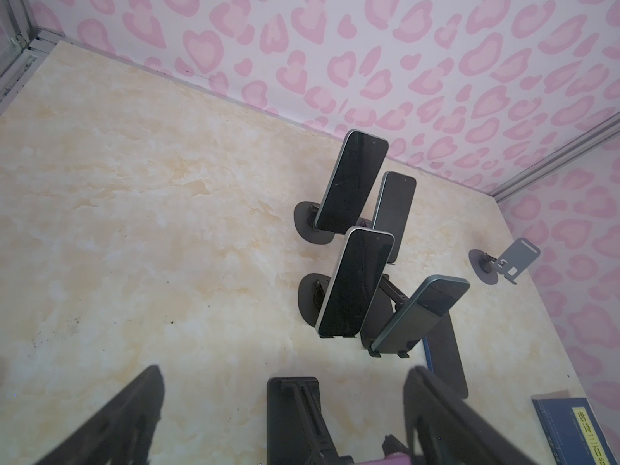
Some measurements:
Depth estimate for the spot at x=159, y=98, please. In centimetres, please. Around 44.3 cm.
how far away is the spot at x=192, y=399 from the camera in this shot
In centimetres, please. The spot at x=192, y=399 sits about 27.9 cm away.
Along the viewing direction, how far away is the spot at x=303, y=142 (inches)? Somewhere near 22.3 in.
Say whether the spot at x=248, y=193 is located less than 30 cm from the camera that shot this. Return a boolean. false
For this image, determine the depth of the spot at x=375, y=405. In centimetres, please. The camera is 37.9 cm from the spot at x=375, y=405.
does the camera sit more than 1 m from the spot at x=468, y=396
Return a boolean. false
